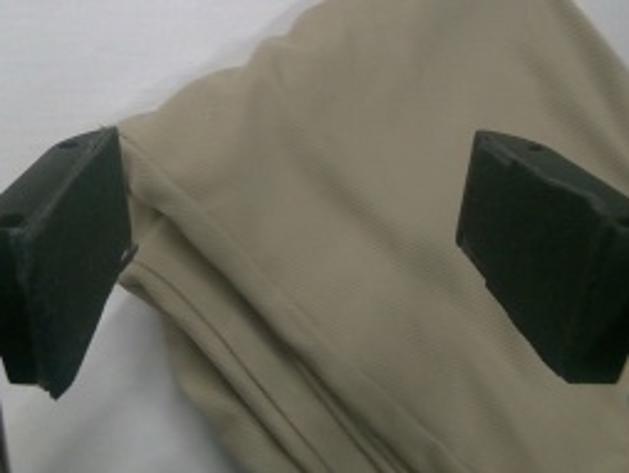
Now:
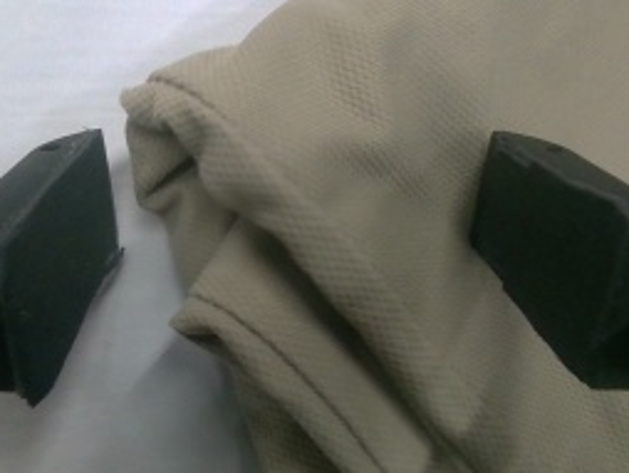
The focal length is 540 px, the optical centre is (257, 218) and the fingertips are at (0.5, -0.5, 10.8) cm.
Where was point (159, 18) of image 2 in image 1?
[120, 94]
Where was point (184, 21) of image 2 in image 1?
[137, 95]
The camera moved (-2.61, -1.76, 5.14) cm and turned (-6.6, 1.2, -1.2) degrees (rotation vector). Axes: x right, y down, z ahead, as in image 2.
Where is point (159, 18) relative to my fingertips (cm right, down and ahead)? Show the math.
In image 1: (120, 94)
Lens distortion: small
With the camera's turn undone = (120, 94) rotated by (6.6, -1.2, 1.2) degrees = (106, 22)
Shift in x = 106 - 159 = -53 px
Pixels from centre = 106 - 257 = -151 px
Depth = (focal length · move right - pixels from centre · move ahead) / shift = (540 · (-2.61) - (-151) · 5.14) / (-53) = (-1409.4 - (-776.14)) / (-53) = -633.26 / (-53) = 11.9 cm
Right of the camera = (x - centre x) · depth / focal length = (159 - 257) · 11.9 / 540 = -2.2 cm
Down from the camera = (y - centre y) · depth / focal length = (18 - 218) · 11.9 / 540 = -4.4 cm
Offset = (right, down, depth) - fingertips = (-2.2, -4.4, 11.9) - (0.5, -0.5, 10.8) = (-2.7, -3.9, 1.1) cm
Between the fingers? no
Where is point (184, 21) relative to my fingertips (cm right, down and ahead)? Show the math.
In image 1: (137, 95)
Lens distortion: small
With the camera's turn undone = (137, 95) rotated by (6.6, -1.2, 1.2) degrees = (124, 24)
Shift in x = 124 - 184 = -60 px
Pixels from centre = 124 - 257 = -133 px
Depth = (focal length · move right - pixels from centre · move ahead) / shift = (540 · (-2.61) - (-133) · 5.14) / (-60) = (-1409.4 - (-683.62)) / (-60) = -725.78 / (-60) = 12.1 cm
Right of the camera = (x - centre x) · depth / focal length = (184 - 257) · 12.1 / 540 = -1.6 cm
Down from the camera = (y - centre y) · depth / focal length = (21 - 218) · 12.1 / 540 = -4.4 cm
Offset = (right, down, depth) - fingertips = (-1.6, -4.4, 12.1) - (0.5, -0.5, 10.8) = (-2.1, -3.9, 1.3) cm
Between the fingers? no
